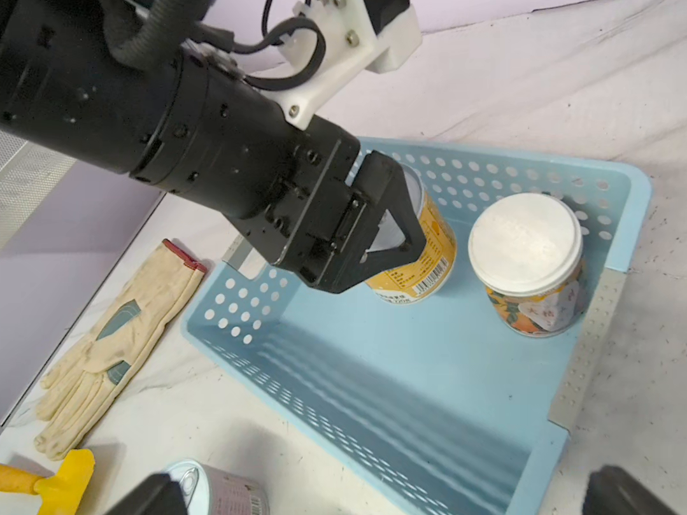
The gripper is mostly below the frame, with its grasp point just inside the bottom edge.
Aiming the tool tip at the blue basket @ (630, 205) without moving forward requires 0.133 m to the right and 0.004 m up.
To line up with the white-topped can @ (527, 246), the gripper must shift right.
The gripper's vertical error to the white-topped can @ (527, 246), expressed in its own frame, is 0.025 m down.
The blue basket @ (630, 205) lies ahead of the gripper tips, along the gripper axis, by 0.155 m.
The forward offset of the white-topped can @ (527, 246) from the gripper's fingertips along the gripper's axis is 0.168 m.
